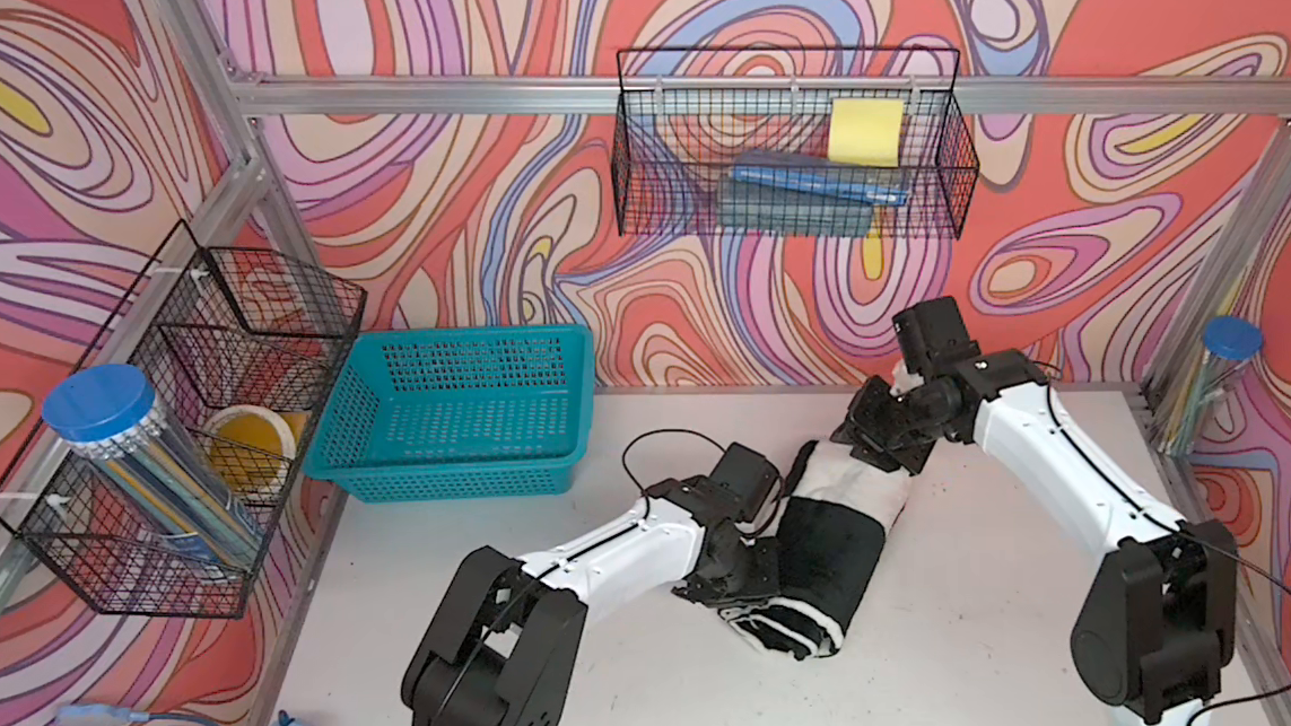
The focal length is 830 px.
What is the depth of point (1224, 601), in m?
0.575
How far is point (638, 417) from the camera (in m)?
1.236
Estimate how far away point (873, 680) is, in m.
0.941
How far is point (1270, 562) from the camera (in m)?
1.020
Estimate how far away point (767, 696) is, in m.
0.935
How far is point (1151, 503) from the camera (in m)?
0.592
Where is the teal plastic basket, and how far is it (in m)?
(504, 421), 1.194 m
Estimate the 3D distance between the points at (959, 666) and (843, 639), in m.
0.160
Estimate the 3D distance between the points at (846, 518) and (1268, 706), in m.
0.518
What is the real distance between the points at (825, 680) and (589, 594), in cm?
45.7
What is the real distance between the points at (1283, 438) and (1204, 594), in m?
0.554
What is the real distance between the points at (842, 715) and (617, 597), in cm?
40.1
